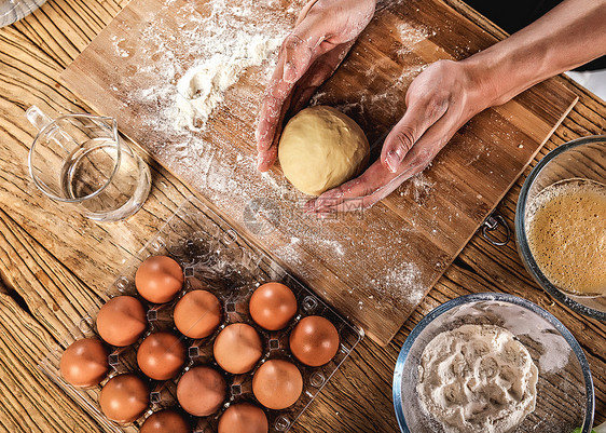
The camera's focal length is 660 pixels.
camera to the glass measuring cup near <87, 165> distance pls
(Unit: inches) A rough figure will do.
25

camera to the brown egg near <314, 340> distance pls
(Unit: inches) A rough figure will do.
22

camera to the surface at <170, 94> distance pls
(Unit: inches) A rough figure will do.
25

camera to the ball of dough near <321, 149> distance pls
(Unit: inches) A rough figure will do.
23

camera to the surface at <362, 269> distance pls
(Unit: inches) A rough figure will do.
24

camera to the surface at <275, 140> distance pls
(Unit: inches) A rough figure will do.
24

